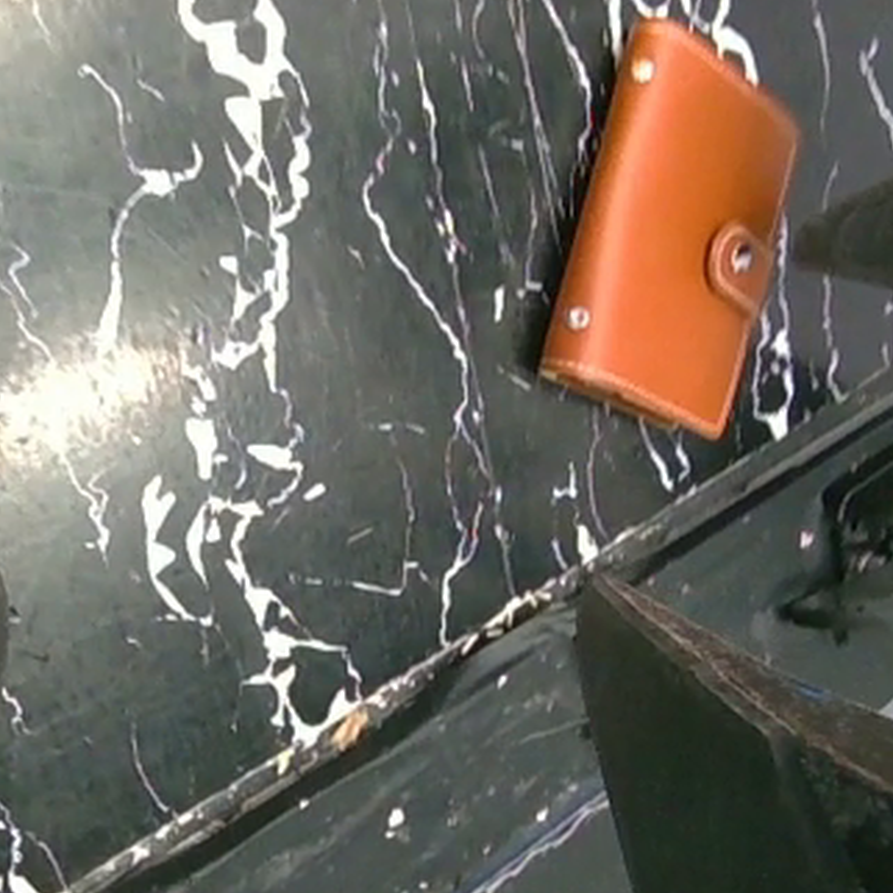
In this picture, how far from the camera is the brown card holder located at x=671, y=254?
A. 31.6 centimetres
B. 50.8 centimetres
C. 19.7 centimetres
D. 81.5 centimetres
A. 31.6 centimetres
